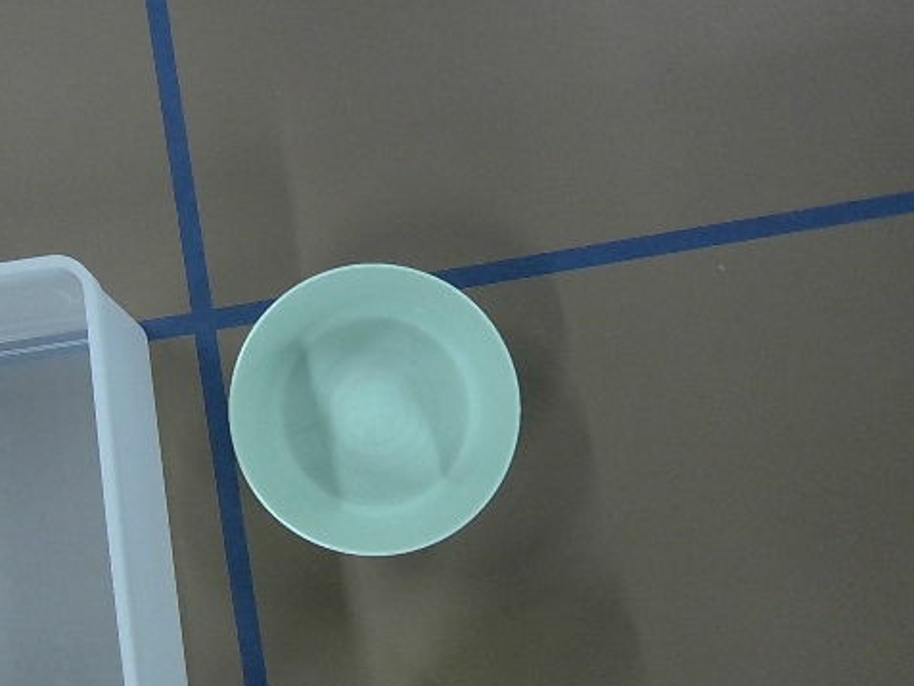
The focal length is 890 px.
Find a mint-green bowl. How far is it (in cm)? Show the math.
Position in the image: (374, 407)
Opposite edges: (374, 265), (374, 554)
Apparent span = 554 − 265 = 289 px
Real span ≈ 12.0 cm
Depth = focal length × real span / apparent span = 890 × 12.0 / 289 = 37.0 cm
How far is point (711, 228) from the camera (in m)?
0.416
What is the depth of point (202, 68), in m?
0.429
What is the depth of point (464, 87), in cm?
42.5
